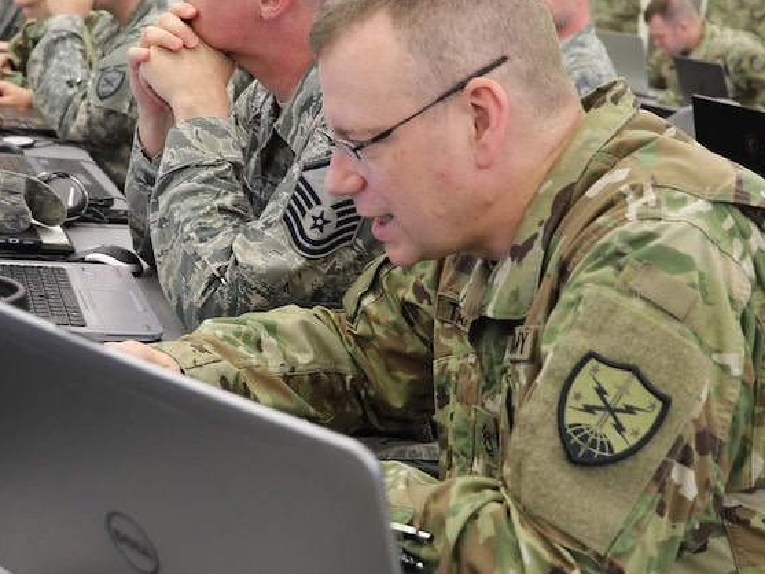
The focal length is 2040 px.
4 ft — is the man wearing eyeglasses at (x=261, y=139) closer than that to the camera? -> no
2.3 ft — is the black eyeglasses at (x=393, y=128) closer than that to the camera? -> no
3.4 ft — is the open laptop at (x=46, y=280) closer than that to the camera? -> no
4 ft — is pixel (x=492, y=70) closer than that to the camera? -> no
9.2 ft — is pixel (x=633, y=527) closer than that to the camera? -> yes
